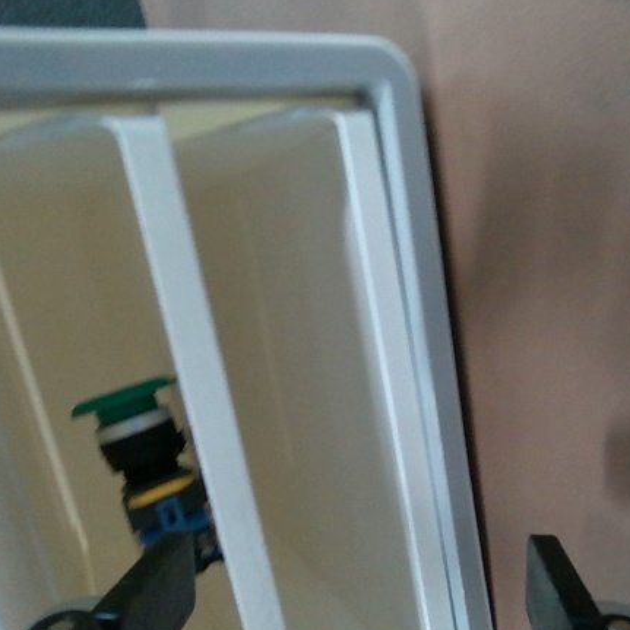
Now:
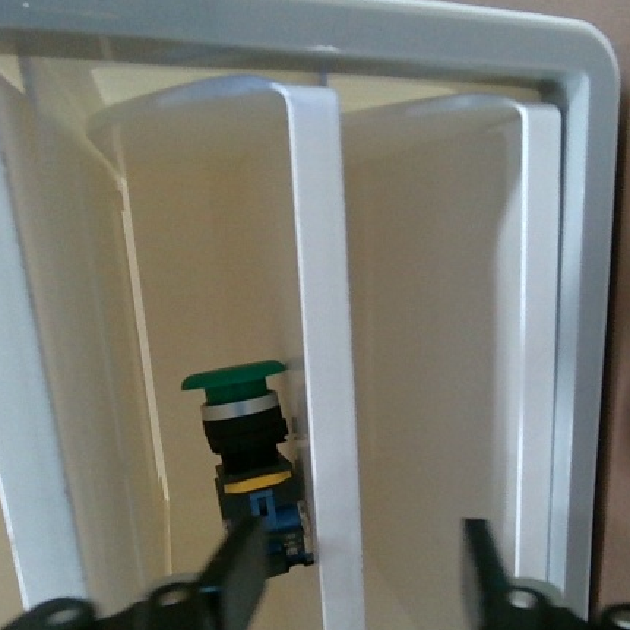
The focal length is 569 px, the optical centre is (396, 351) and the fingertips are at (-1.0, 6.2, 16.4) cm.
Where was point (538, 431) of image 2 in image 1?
[407, 404]
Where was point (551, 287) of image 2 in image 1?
[394, 274]
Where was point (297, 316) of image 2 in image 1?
[164, 324]
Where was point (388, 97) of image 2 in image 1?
[221, 119]
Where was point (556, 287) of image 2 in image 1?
[398, 273]
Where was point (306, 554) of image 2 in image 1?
[219, 551]
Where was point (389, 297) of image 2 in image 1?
[271, 308]
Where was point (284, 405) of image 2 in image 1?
[178, 417]
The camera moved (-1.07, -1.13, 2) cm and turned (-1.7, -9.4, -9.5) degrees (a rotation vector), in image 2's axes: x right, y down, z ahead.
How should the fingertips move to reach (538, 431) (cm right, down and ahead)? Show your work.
Same point in image 1: (407, 404)
Lens distortion: small
With the camera's turn undone = (407, 404) rotated by (1.7, 9.4, 9.5) degrees = (493, 397)
Shift in x = 493 − 538 = -45 px
Pixels from centre = 493 − 396 = 97 px
Depth = (focal length × move right − pixels from centre × move ahead) / shift = (569 × (-1.07) − 97 × 2) / (-45) = (-608.83 − 194) / (-45) = -802.83 / (-45) = 17.8 cm
Right of the camera = (x − centre x) × depth / focal length = (538 − 396) × 17.8 / 569 = 4.4 cm
Down from the camera = (y − centre y) × depth / focal length = (431 − 351) × 17.8 / 569 = 2.5 cm
From the fingertips = (right, down, depth) − fingertips = (4.4, 2.5, 17.8) − (-1.0, 6.2, 16.4) = (5.4, -3.7, 1.4) cm
Between the fingers? no
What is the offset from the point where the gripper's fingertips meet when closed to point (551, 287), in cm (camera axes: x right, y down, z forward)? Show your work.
Same point in image 1: (394, 274)
Lens distortion: small
With the camera's turn undone = (394, 274) rotated by (1.7, 9.4, 9.5) degrees = (502, 264)
Shift in x = 502 − 551 = -49 px
Pixels from centre = 502 − 396 = 106 px
Depth = (focal length × move right − pixels from centre × move ahead) / shift = (569 × (-1.07) − 106 × 2) / (-49) = (-608.83 − 212) / (-49) = -820.83 / (-49) = 16.8 cm
Right of the camera = (x − centre x) × depth / focal length = (551 − 396) × 16.8 / 569 = 4.6 cm
Down from the camera = (y − centre y) × depth / focal length = (287 − 351) × 16.8 / 569 = -1.9 cm
From the fingertips = (right, down, depth) − fingertips = (4.6, -1.9, 16.8) − (-1.0, 6.2, 16.4) = (5.6, -8.1, 0.4) cm
Between the fingers? no
